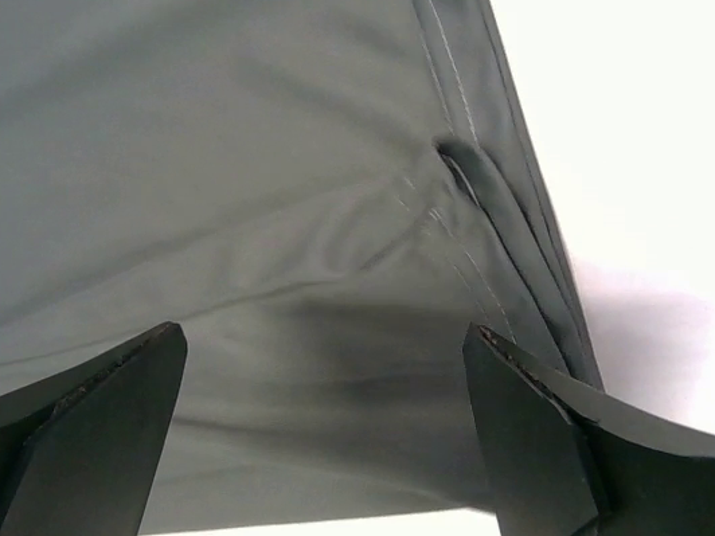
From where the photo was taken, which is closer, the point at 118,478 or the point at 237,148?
the point at 118,478

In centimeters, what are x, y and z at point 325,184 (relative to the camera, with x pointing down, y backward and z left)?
(-3.0, -19.0, 1.1)

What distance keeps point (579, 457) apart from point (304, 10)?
161mm

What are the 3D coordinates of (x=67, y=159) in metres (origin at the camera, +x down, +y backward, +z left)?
(-0.047, -0.222, 0.124)

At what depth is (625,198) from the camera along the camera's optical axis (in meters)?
0.162

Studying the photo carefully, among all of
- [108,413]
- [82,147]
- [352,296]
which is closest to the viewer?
[108,413]

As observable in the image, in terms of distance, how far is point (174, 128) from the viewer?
8.00 inches

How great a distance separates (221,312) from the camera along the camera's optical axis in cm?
21.6

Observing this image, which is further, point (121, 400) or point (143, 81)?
point (143, 81)

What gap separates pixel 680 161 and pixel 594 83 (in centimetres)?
3.4

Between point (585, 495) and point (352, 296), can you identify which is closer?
point (585, 495)

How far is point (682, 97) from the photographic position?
0.499 ft

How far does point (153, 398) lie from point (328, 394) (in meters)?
0.094

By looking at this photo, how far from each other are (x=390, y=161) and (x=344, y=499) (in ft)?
0.460

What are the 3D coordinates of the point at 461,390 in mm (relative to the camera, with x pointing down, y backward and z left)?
(45, -193, -38)

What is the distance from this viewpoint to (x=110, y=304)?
0.234m

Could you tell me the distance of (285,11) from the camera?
0.180 meters

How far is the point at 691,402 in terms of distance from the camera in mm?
170

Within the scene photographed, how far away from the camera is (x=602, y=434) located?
0.076 meters

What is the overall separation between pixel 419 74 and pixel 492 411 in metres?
0.108

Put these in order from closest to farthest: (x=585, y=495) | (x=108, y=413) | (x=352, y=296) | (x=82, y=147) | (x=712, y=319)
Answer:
(x=585, y=495) < (x=108, y=413) < (x=712, y=319) < (x=352, y=296) < (x=82, y=147)

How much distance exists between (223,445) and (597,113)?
0.197 metres

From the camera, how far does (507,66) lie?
0.164 metres
